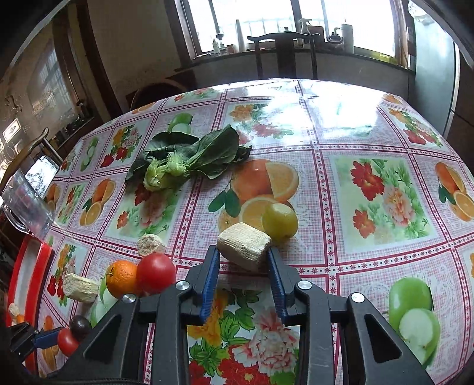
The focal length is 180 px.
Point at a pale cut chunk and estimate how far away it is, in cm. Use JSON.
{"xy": [244, 247], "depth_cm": 10.9}
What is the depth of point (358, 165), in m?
0.151
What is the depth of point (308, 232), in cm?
13.3
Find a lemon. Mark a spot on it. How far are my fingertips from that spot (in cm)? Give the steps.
Where the fingertips would meet: pixel (242, 254), depth ≈ 12.9 cm
Lemon: pixel (280, 221), depth ≈ 12.2 cm
Forward = object depth − fingertip depth = 12.2 − 12.9 = -0.7 cm
Right of the fingertips ≈ 2.5 cm
Down from the fingertips ≈ -2.5 cm
Distance = √(forward² + right² + down²) = √((-0.7)² + 2.5² + (-2.5)²) = 3.6 cm
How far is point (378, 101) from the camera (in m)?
0.204
